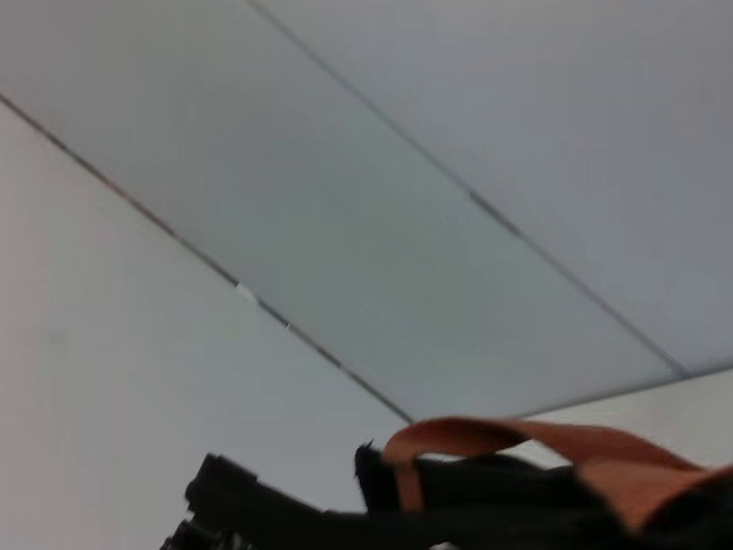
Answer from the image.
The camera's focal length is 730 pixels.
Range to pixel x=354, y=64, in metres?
Looks like 0.512 metres.
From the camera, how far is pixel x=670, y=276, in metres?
I'd say 0.489 metres.
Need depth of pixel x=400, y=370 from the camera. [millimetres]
It's roughly 798 millimetres from the lens.
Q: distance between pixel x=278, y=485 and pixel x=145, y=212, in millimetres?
Approximately 338 millimetres.
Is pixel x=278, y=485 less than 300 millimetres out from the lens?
no
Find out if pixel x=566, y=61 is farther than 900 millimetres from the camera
no
